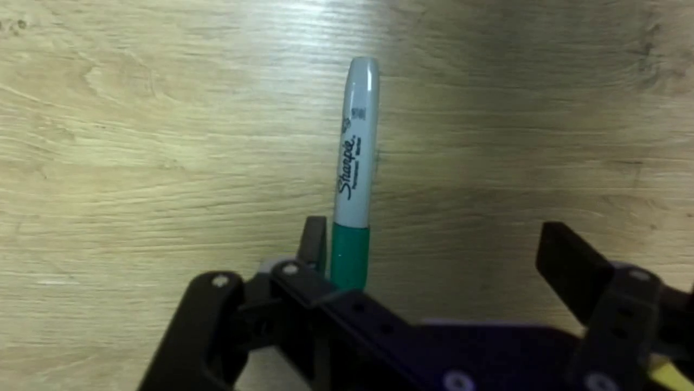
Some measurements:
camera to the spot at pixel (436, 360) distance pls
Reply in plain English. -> The picture puts the spot at pixel (436, 360) at a depth of 73 millimetres.
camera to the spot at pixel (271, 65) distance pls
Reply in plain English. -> The picture puts the spot at pixel (271, 65) at a depth of 217 millimetres.
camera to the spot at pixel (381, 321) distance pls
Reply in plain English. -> The picture puts the spot at pixel (381, 321) at a depth of 87 millimetres.
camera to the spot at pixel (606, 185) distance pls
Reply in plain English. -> The picture puts the spot at pixel (606, 185) at a depth of 237 millimetres.
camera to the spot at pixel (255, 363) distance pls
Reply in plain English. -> The picture puts the spot at pixel (255, 363) at a depth of 250 millimetres.
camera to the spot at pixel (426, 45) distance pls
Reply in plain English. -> The picture puts the spot at pixel (426, 45) at a depth of 219 millimetres.
